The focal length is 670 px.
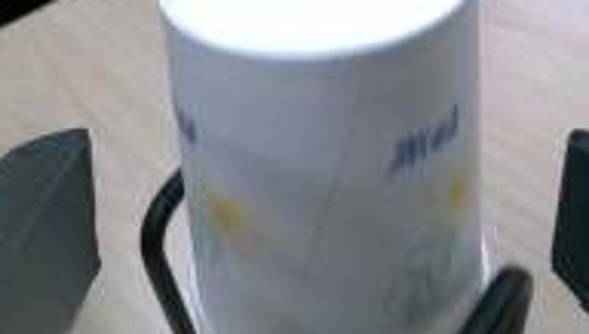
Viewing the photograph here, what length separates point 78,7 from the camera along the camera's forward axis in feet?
1.574

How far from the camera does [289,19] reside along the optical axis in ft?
0.352

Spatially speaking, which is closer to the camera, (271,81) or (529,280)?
(271,81)

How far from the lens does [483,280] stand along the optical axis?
0.514 ft

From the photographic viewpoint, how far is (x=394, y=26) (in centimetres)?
10.2

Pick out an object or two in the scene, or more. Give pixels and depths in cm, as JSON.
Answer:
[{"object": "top cup", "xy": [323, 114], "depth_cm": 10.4}]

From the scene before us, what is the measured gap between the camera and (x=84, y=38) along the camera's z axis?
45.1 centimetres

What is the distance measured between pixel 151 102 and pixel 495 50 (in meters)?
0.205

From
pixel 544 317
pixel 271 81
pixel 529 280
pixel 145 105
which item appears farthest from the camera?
pixel 145 105

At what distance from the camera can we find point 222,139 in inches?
4.45

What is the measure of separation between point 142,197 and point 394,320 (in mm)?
235

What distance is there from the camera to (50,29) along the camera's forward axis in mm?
465

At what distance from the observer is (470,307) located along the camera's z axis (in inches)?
5.81

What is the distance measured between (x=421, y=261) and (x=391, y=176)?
0.022 m

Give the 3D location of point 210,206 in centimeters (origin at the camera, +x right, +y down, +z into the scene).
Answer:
(-1.6, 0.7, 12.5)

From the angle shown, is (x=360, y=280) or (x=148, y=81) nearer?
(x=360, y=280)

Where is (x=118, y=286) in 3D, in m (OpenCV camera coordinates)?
(-0.081, 0.055, 0.307)

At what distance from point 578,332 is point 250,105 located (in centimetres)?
21.5
